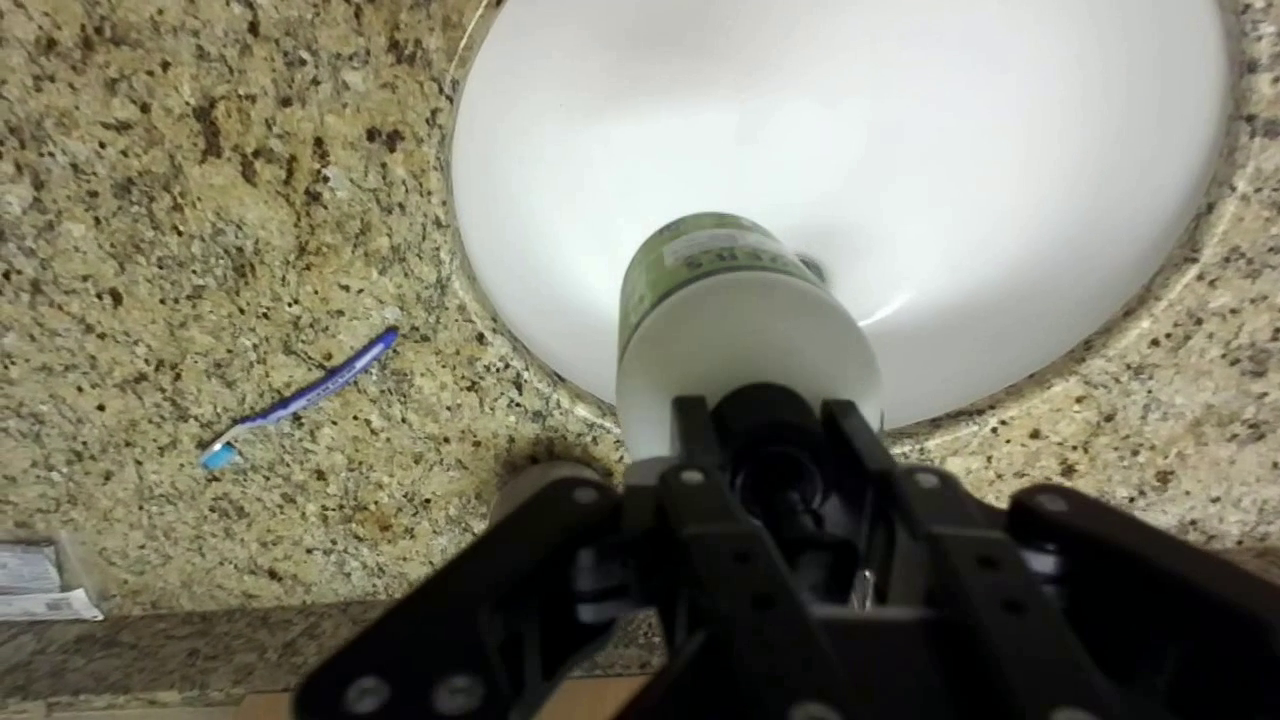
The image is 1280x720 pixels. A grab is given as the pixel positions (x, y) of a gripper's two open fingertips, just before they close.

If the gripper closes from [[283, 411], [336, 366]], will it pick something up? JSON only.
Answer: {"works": false, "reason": "too_narrow"}

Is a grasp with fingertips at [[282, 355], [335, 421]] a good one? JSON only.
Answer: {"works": true}

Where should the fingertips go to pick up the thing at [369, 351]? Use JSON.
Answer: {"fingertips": [[303, 368], [342, 404]]}

